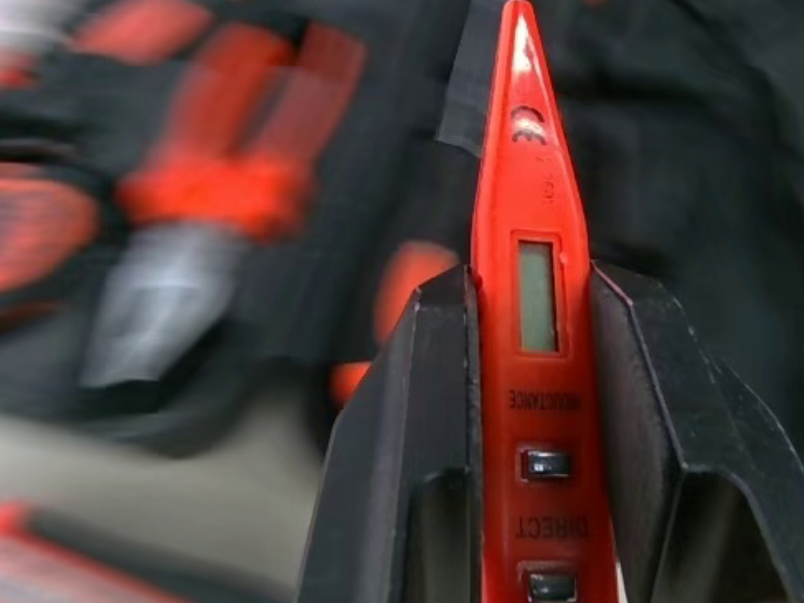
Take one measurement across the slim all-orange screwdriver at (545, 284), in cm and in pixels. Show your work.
Actual size ≈ 1.5 cm
Edge pixels: (478, 286), (590, 283)
Apparent size = √((590 - 478)² + (286 - 283)²) = 112 px
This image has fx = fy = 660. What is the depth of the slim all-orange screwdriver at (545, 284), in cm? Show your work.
Distance from the camera = focal length · actual size / apparent size = 660 · 1.5 / 112 = 8.8 cm
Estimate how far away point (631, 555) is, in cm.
6.9
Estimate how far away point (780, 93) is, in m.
0.21
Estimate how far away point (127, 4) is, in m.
0.24
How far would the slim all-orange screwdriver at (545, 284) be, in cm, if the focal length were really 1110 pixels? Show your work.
Distance from the camera = focal length · actual size / apparent size = 1110 · 1.5 / 112 = 14.9 cm
